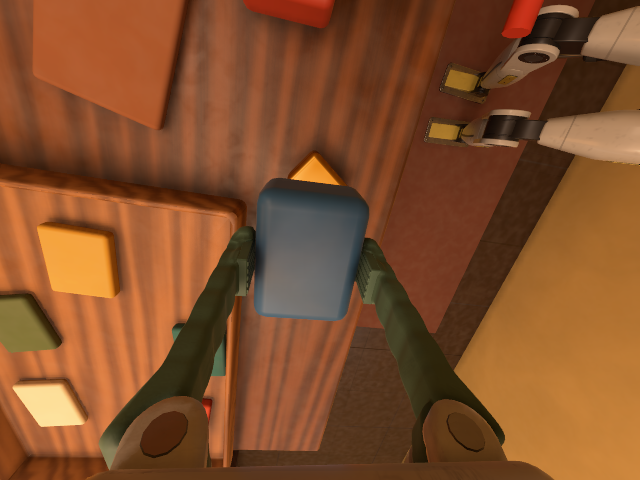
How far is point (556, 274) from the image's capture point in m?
1.248

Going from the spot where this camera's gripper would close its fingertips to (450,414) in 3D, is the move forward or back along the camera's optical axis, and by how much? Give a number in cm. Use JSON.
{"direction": "back", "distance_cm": 10.7}

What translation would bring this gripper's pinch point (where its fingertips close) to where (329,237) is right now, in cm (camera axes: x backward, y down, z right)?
(2.8, -1.2, 1.5)

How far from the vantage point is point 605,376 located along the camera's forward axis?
1016 mm

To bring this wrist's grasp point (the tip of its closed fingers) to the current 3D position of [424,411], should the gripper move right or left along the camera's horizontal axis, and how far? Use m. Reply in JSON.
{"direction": "right", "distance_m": 0.043}

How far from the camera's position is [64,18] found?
31.8 centimetres

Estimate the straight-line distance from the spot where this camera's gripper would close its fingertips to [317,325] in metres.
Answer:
0.458

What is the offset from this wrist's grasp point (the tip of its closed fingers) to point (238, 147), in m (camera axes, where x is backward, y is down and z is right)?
(-0.239, -0.168, -0.130)

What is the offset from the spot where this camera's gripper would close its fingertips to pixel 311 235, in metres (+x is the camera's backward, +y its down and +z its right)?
(0.030, -0.013, 0.004)

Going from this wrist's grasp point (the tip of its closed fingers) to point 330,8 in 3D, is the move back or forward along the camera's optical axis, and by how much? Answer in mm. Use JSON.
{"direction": "forward", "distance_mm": 120}

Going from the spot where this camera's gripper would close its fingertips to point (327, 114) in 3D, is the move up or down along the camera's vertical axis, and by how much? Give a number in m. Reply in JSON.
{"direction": "up", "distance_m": 0.218}

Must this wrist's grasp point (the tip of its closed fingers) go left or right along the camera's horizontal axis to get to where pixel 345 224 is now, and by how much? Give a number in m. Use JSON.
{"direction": "right", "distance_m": 0.024}

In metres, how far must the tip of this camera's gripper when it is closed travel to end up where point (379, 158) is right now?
0.327

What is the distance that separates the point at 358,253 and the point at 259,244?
63 mm

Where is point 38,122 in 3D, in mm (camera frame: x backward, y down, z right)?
(-381, -184, -441)

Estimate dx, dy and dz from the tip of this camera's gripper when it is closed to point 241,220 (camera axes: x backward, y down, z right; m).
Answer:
(-0.240, -0.043, -0.125)

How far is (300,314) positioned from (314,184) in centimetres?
9.1

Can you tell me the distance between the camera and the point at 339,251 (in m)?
0.152

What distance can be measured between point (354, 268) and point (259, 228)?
0.066m

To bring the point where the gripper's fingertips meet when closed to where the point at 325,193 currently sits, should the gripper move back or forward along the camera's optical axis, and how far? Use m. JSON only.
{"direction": "back", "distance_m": 0.030}
